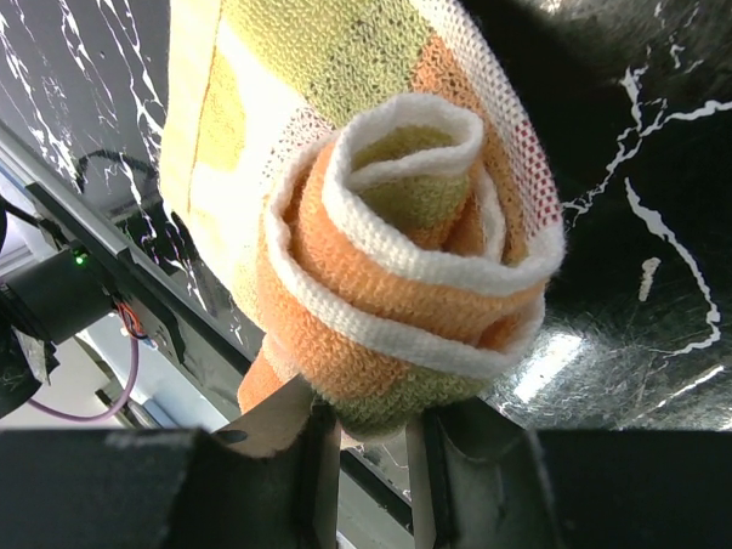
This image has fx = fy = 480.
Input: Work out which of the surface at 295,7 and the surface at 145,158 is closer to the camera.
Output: The surface at 295,7
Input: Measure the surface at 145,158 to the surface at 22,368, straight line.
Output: About 22.4 cm
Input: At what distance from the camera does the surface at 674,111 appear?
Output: About 7.6 cm
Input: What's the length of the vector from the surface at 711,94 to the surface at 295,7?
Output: About 7.6 cm
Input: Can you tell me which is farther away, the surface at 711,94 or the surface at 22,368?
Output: The surface at 22,368
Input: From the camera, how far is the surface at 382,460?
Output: About 24.5 cm
